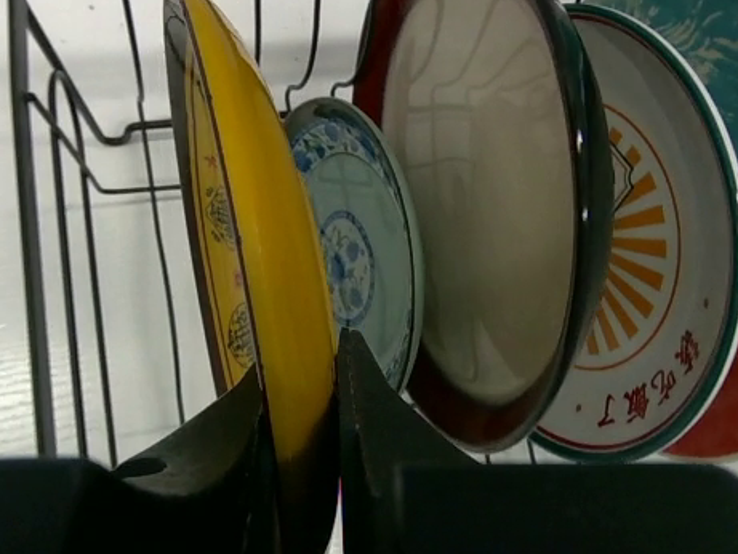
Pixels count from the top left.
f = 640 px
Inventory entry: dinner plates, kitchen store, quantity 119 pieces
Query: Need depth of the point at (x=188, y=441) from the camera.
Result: 84 mm.
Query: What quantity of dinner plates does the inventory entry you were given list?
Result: 119 pieces
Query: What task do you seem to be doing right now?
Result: I seem to be placing a plate into a dish rack or taking one out of it.
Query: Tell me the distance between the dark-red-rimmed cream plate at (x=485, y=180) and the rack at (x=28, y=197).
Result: 152 mm.
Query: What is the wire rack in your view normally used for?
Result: Holding dishes upright to dry or store
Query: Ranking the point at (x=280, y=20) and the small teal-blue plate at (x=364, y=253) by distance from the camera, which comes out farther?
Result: The point at (x=280, y=20).
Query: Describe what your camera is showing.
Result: Dark gripper fingers are at the edge of a yellow dish in a dark wire rack, next to a blue-patterned plate, a cream dish with a dark red rim and a white plate with an orange sunburst design.
